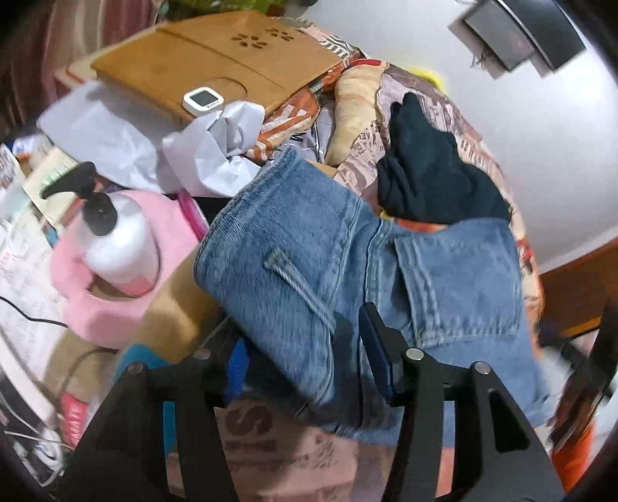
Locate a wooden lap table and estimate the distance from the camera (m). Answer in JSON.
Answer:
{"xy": [216, 65], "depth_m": 0.264}

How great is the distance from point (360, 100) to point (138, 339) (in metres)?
0.454

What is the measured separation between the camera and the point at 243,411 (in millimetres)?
111

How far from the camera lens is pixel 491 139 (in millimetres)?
1112

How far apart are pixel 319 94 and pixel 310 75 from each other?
169mm

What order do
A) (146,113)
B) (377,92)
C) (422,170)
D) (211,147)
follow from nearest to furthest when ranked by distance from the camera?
(211,147)
(146,113)
(422,170)
(377,92)

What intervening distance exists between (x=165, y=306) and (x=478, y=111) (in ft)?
5.590

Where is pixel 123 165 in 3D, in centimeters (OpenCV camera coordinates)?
(-25.7, -11.5, 23.6)

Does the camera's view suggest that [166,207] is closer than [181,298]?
No

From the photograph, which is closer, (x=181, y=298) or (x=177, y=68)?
(x=181, y=298)

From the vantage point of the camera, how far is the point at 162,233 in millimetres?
214

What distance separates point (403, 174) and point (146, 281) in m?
0.330

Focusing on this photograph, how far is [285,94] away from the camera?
314 millimetres

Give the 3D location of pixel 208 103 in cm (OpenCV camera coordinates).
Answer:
(-11.9, -16.9, 22.0)

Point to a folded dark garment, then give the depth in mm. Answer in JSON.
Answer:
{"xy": [428, 173], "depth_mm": 327}

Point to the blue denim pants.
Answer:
(348, 254)

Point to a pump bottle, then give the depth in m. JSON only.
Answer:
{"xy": [116, 239], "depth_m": 0.130}

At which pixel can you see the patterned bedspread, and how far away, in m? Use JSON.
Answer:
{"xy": [436, 104], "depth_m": 0.517}

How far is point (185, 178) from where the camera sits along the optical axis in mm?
215

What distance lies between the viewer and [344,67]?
1.692ft

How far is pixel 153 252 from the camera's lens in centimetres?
19.0

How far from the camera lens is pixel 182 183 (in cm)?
21.9
